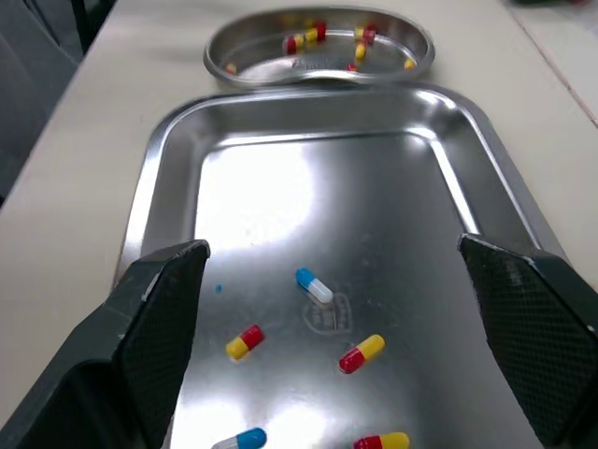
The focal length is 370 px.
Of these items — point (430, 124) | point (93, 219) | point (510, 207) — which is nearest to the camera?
point (510, 207)

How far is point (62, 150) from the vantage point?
249 millimetres

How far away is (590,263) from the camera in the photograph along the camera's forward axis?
18.7 centimetres

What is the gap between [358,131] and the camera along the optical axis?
0.26m

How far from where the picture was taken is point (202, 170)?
23.5 cm

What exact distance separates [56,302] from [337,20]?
311mm

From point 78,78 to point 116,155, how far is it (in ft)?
0.38

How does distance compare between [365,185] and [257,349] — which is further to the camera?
[365,185]

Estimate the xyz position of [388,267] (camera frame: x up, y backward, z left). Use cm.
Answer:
(-2.2, -19.4, -4.7)

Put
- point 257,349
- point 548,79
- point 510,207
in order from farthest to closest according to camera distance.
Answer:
point 548,79 → point 510,207 → point 257,349

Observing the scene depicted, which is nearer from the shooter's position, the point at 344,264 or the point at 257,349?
the point at 257,349

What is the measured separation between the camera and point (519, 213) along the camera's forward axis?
185 mm

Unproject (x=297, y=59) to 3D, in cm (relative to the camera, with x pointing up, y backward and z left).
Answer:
(14.5, -31.5, 0.2)

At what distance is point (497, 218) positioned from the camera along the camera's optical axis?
0.20 meters

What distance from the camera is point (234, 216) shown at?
215 millimetres

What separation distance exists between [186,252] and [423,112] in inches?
8.49

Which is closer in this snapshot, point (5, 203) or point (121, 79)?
point (5, 203)

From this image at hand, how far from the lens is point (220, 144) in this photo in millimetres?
250

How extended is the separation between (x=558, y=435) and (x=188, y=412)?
5.33 inches

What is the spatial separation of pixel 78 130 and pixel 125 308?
0.25 meters

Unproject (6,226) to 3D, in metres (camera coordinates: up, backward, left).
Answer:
(0.000, -0.210, 0.172)

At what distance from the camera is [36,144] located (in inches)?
9.98

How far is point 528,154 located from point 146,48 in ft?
1.06
